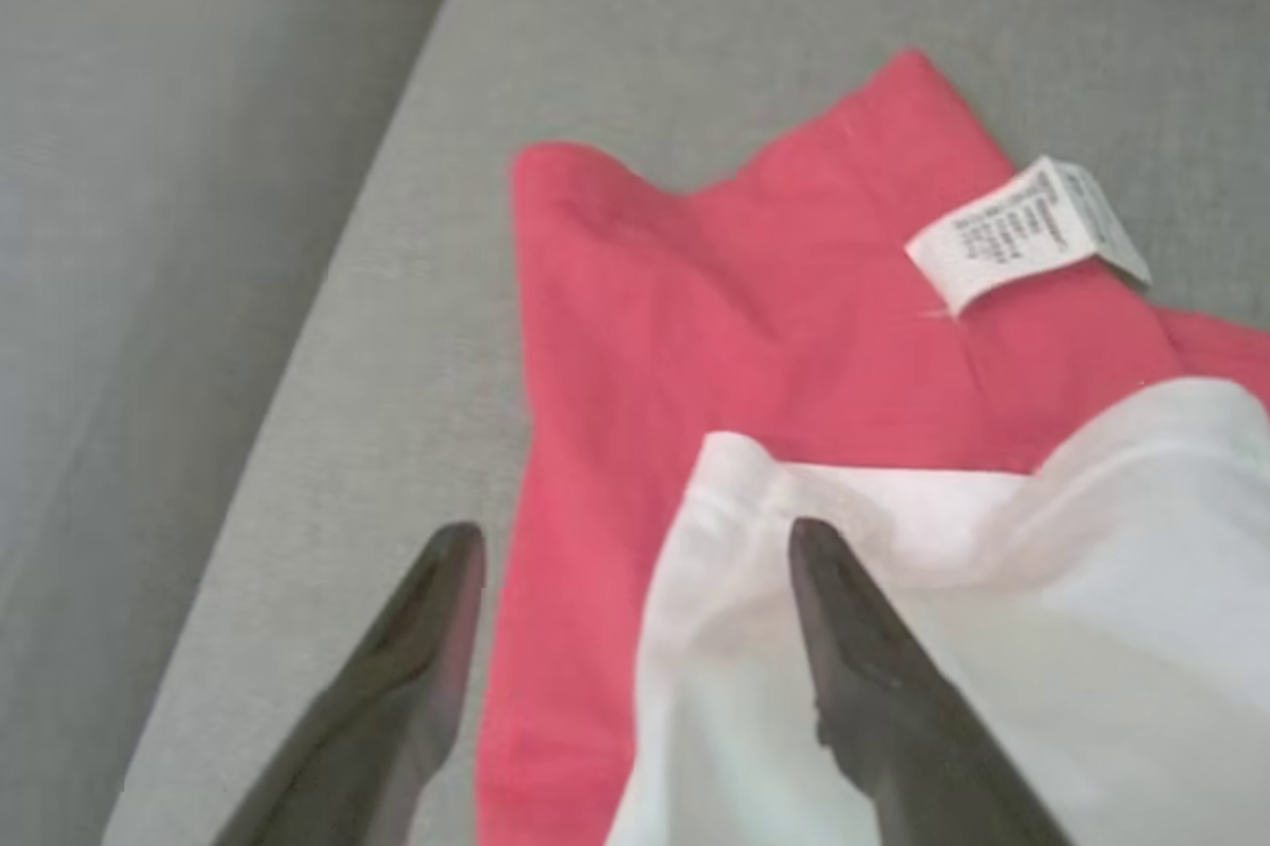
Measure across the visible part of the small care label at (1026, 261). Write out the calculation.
Actual span ≈ 5.0 cm
Edge pixels: (949, 309), (1113, 208)
Apparent span = sqrt((1113 - 949)^2 + (309 - 208)^2) = 193 px
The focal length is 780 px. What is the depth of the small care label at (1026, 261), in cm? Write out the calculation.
Depth = focal length * actual span / apparent span = 780 * 5.0 / 193 = 20.2 cm
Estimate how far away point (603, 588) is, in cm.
19.5
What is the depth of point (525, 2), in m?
0.314
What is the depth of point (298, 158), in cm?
37.8
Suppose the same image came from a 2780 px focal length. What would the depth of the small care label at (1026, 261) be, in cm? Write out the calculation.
Depth = focal length * actual span / apparent span = 2780 * 5.0 / 193 = 72.0 cm
